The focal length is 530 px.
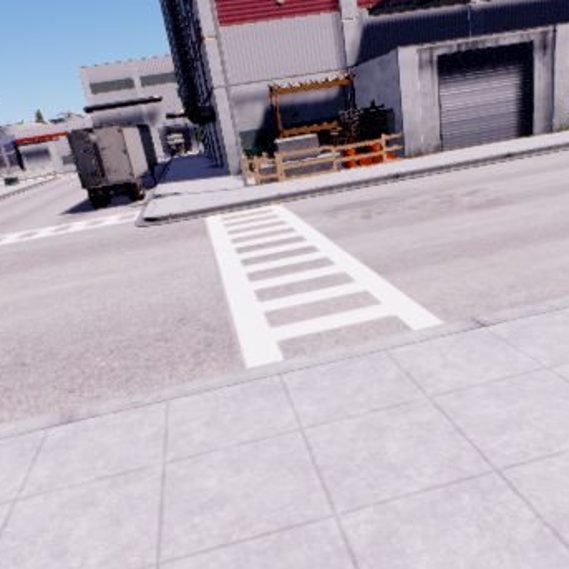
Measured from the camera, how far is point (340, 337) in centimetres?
756

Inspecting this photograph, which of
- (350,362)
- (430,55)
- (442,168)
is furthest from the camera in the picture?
(430,55)

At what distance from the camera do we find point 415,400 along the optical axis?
5.10 meters

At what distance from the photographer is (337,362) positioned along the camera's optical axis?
20.3 ft

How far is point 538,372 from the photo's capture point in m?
5.22

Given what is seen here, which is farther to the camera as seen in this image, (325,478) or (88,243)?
(88,243)

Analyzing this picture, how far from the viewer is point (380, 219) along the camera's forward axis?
15.0 metres

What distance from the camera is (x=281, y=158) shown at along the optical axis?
25.4 meters

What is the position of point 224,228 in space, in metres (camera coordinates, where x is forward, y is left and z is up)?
(17.72, 1.91, 1.76)

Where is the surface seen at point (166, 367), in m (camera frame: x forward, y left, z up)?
(7.57, 1.66, -1.21)

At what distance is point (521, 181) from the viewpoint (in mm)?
17226

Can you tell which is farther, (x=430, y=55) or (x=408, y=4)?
(x=408, y=4)

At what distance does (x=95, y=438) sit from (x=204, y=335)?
325cm

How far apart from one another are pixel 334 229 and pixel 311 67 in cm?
2099

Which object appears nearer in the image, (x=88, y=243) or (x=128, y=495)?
(x=128, y=495)

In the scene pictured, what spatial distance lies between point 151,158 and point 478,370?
36.8 m

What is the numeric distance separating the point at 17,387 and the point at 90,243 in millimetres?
12078

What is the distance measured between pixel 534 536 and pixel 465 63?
2698 centimetres

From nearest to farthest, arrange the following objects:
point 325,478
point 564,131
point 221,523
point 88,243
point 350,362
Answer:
point 221,523, point 325,478, point 350,362, point 88,243, point 564,131

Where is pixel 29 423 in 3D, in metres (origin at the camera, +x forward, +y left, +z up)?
(5.96, 2.85, -1.59)

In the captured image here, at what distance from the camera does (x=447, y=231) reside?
12.5 m

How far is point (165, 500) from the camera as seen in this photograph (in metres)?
4.27

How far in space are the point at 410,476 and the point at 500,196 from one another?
1323cm
